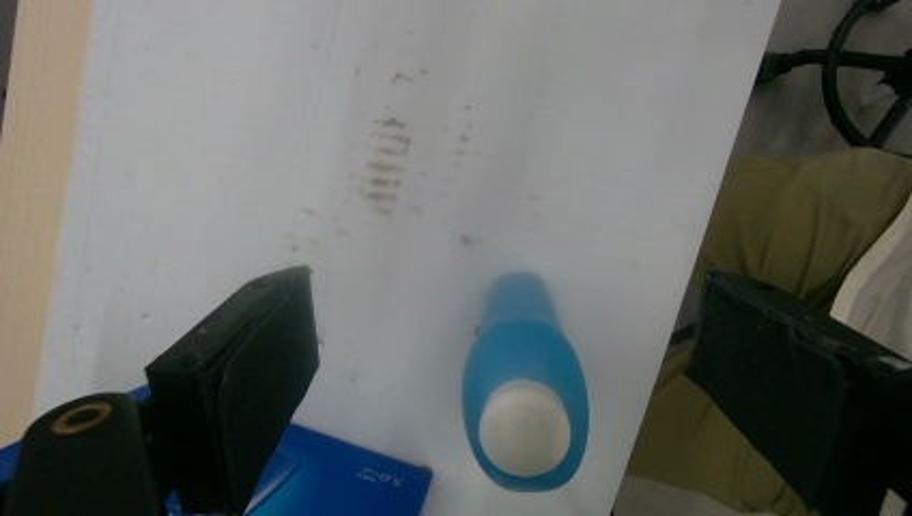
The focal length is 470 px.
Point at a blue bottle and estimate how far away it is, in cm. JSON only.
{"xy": [523, 381], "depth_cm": 17.2}
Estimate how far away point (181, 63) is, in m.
0.369
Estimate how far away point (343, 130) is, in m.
0.356
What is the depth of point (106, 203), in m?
0.389
